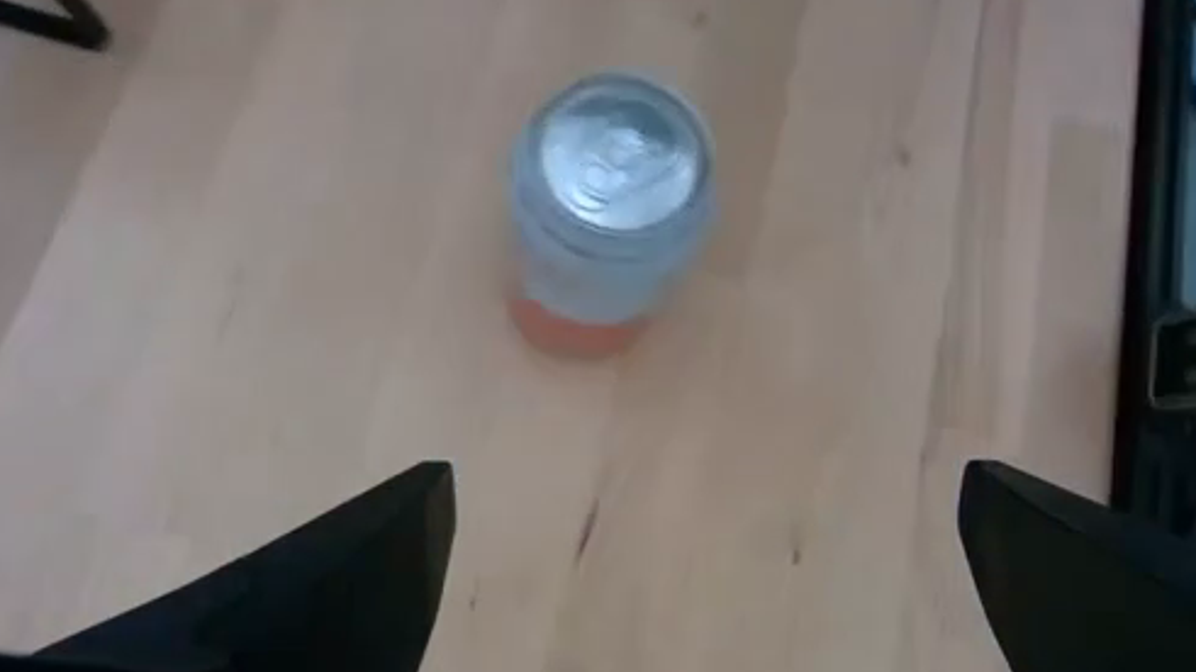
How wide do my fingers need to spread to hold the canned beverage at 610,161? Reply in plain English. The width of the canned beverage at 610,161 is 61mm.
